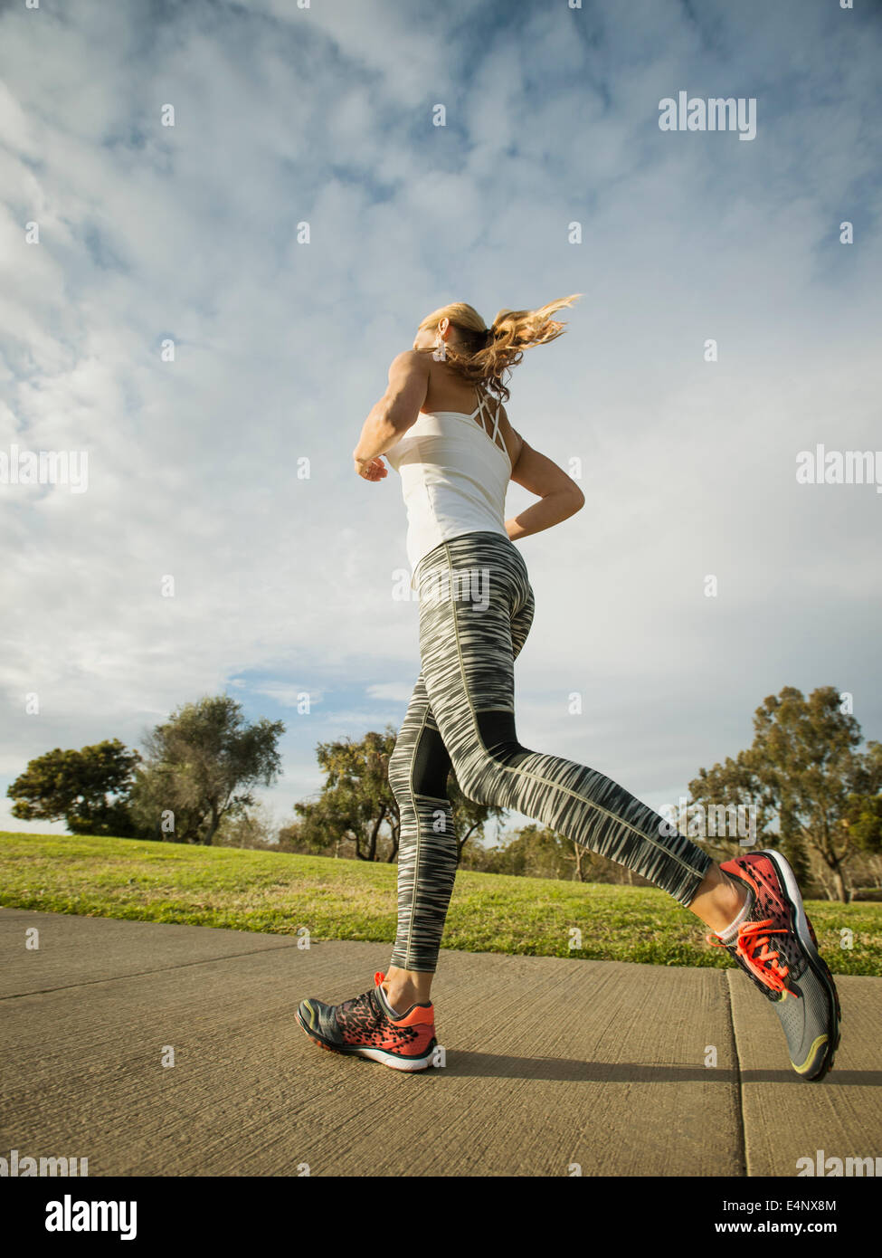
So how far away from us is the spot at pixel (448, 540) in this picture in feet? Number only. 4.6
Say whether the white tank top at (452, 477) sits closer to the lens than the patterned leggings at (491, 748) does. No.
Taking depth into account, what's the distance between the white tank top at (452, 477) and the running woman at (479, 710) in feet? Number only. 1.4
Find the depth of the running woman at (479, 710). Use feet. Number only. 4.3
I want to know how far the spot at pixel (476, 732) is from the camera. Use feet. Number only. 4.2
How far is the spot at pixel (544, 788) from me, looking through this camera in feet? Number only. 3.9
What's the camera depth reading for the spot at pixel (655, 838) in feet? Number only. 3.7
